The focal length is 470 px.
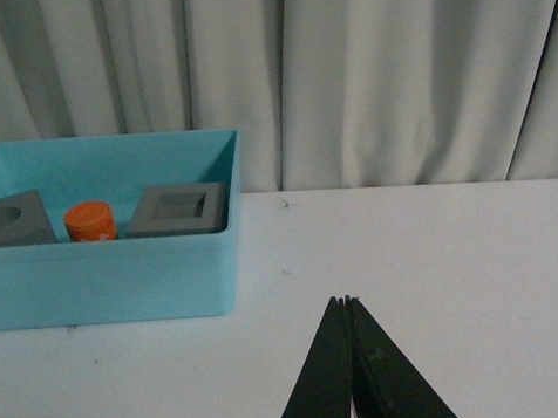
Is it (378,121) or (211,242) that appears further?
(378,121)

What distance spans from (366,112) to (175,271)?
1.074 ft

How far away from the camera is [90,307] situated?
0.439 m

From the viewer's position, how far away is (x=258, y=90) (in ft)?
1.897

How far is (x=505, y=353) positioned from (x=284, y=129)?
14.21 inches

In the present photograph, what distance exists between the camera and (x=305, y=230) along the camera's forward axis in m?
0.580

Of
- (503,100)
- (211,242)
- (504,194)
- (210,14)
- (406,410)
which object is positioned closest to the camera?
(406,410)

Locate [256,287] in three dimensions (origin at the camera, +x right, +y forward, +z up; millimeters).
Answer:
(-24, 496, -83)

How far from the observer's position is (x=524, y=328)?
432mm

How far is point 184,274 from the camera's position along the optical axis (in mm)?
422

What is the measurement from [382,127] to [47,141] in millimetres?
430

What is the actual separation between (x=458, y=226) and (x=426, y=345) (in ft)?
0.663

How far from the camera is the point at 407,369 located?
76 millimetres

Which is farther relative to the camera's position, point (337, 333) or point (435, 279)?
point (435, 279)

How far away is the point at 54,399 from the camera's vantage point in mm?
388

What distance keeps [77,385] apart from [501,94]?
22.18 inches

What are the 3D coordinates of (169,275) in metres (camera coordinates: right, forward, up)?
(-0.098, 0.422, -0.060)

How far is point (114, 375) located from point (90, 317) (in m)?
0.068

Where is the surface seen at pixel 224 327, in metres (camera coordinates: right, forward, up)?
(-0.052, 0.450, -0.114)

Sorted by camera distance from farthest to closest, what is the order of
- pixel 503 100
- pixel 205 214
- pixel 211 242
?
1. pixel 503 100
2. pixel 205 214
3. pixel 211 242

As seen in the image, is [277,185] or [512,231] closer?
[512,231]

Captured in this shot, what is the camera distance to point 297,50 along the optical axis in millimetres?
536

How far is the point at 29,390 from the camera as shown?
397 mm
